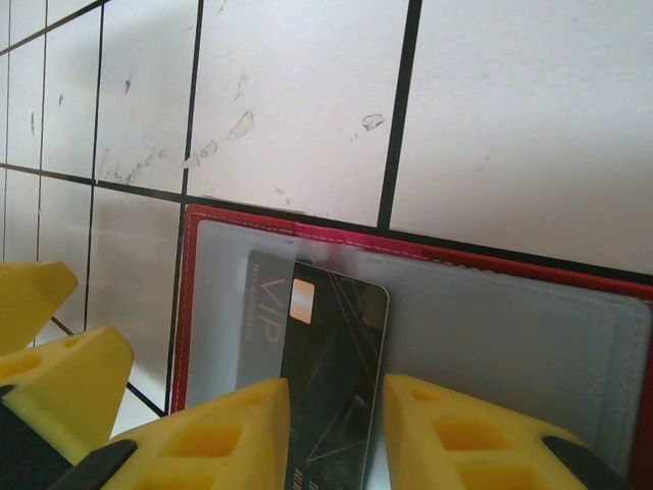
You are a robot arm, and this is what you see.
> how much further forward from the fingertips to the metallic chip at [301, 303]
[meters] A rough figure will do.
0.03
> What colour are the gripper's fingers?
Yellow
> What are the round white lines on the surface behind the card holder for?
The lines are straight and dark, not round and white.
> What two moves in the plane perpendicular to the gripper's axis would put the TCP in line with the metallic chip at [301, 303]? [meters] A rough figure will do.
left by 0.01, up by 0.00
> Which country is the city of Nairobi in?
Kenya
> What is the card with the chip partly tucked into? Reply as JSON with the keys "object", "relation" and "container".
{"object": "card", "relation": "partly in", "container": "clear plastic sleeve"}
